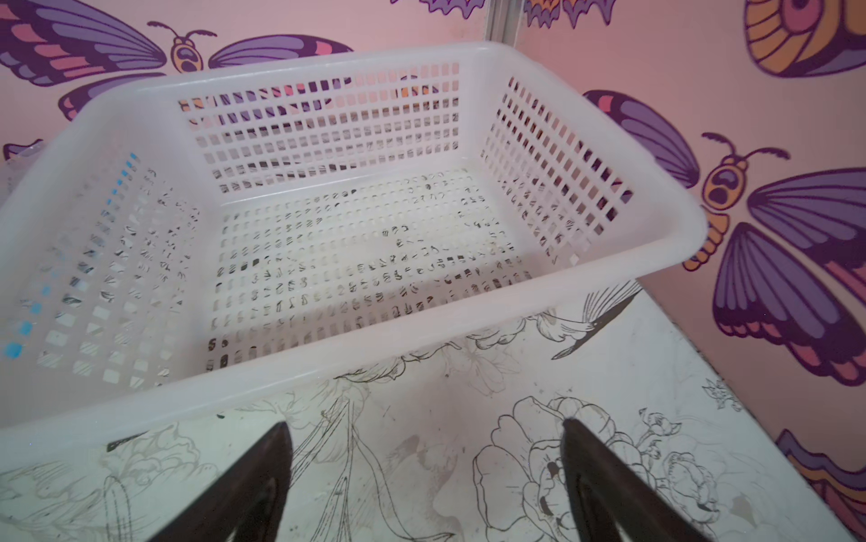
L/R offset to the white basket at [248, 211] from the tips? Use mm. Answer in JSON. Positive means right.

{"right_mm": -179}

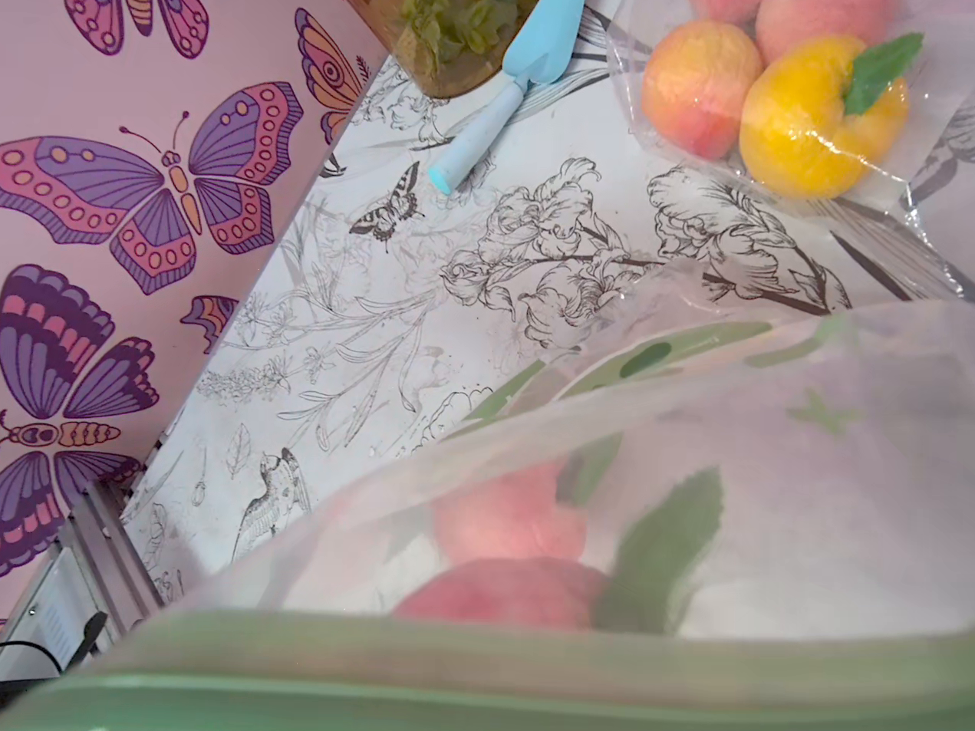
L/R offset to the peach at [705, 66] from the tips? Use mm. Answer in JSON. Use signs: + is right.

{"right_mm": 95}

